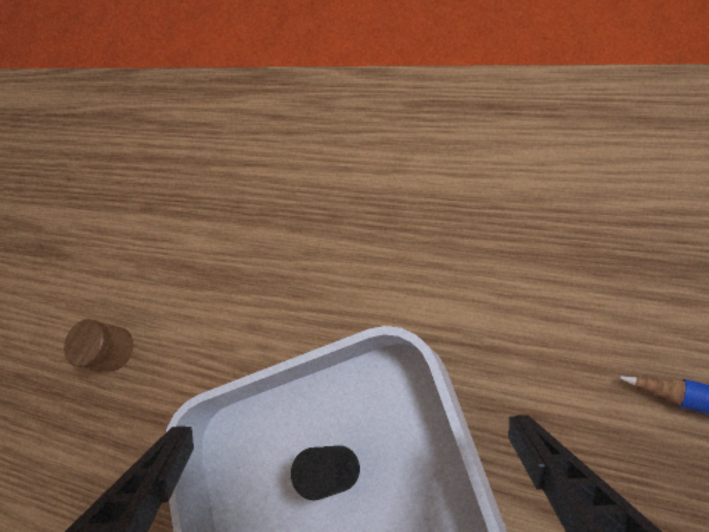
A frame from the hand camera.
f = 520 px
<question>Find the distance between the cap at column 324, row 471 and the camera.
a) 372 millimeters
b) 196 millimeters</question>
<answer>b</answer>
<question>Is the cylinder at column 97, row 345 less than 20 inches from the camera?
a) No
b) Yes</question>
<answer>b</answer>
